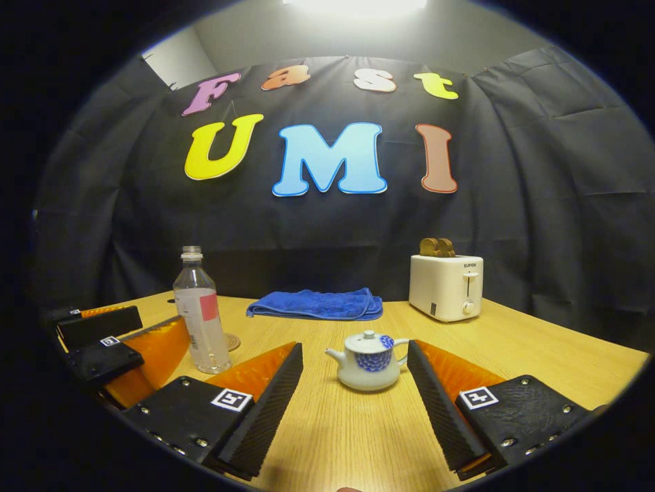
Q1. Can you tell me whether the round coaster at (231, 341) or point (459, 244) is closer to the camera?
A1. the round coaster at (231, 341)

Q2. Can you tell me whether point (366, 195) or the small white teapot at (367, 361) is closer to the camera?
A2. the small white teapot at (367, 361)

Q3. Can you tell me whether point (254, 212) or the folded blue towel at (318, 304) is closer to the camera?
A3. the folded blue towel at (318, 304)

